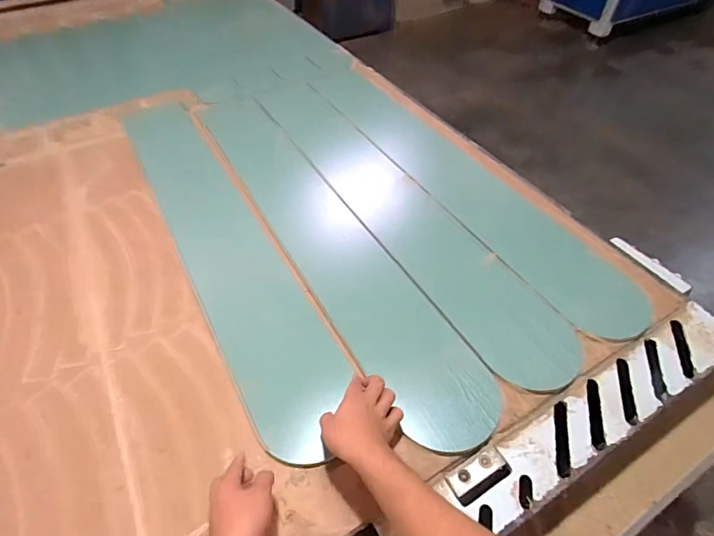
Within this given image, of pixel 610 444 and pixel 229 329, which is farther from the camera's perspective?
pixel 229 329

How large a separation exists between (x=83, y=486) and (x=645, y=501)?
0.93 meters

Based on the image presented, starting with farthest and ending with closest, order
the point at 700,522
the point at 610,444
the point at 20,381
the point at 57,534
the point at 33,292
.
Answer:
the point at 700,522 > the point at 33,292 > the point at 20,381 > the point at 610,444 > the point at 57,534

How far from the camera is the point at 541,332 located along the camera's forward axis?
2.646ft

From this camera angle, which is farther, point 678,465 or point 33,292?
point 33,292

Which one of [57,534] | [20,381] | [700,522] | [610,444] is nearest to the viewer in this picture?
[57,534]

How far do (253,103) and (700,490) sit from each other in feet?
6.41

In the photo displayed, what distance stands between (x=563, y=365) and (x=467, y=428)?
0.22 meters

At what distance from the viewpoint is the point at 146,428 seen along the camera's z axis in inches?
27.03

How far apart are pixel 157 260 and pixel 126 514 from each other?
505 mm

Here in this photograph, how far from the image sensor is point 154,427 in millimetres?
688

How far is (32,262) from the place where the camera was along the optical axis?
0.93 m

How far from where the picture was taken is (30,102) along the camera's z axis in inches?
82.19

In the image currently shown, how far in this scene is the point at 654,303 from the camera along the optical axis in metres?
0.82

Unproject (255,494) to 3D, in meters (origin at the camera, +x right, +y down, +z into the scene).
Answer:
(-0.121, 0.271, 0.502)

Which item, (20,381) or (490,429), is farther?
(20,381)

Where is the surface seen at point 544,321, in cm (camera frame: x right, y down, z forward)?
(36.1, 10.4, 81.1)

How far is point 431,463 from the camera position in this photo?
63.4cm

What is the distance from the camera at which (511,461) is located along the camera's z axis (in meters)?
0.66

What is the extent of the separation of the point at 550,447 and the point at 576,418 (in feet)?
0.24

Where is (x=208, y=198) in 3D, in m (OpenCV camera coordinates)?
(-0.371, -0.174, 1.050)

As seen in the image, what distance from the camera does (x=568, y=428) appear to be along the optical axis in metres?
0.69

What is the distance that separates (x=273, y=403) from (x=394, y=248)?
0.47 m
